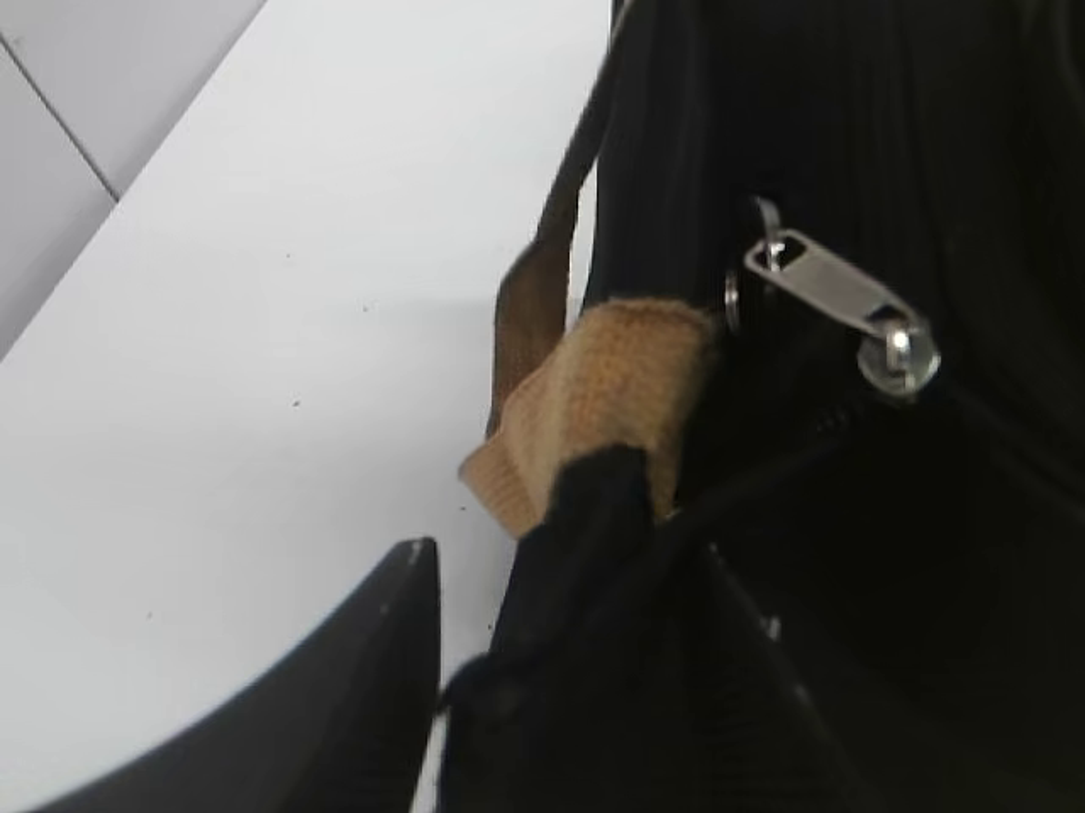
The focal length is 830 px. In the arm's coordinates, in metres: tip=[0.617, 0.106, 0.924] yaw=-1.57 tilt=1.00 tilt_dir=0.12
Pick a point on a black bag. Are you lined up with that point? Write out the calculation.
Black bag: pixel (684, 661)
Spot straight below the gripper: (641, 785)
Gap right in the picture ~ 0.016 m
Gap up in the picture ~ -0.010 m (measured parallel to the ground, though from here the point appears above the landing spot)
Picture right, in the arm's axes = (cos(yaw), sin(yaw)) = (cos(-1.57), sin(-1.57)) = (0.001, -1.000)
Picture up, in the arm's axes = (-sin(yaw), cos(yaw)) = (1.000, 0.001)
Move = gap right * picture right + gap up * picture up = 0.016 * (0.001, -1.000) + (-0.010) * (1.000, 0.001) = (-0.010, -0.016) m
Target = tip + move = (0.617, 0.106) + (-0.010, -0.016) = (0.607, 0.090) m
Length of the move = sqrt((-0.010)**2 + (-0.016)**2) = 0.019 m
Lined up (within 0.02 m)? 0.019 < 0.02, so yes
